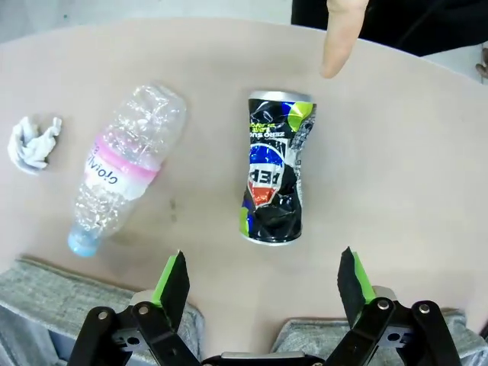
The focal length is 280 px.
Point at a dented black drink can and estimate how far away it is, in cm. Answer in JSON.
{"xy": [274, 171], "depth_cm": 19.4}
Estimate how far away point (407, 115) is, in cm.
22.0
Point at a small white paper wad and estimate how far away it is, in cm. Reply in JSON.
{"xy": [33, 142], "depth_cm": 20.9}
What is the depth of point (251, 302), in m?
0.27
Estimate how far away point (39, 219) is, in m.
0.26
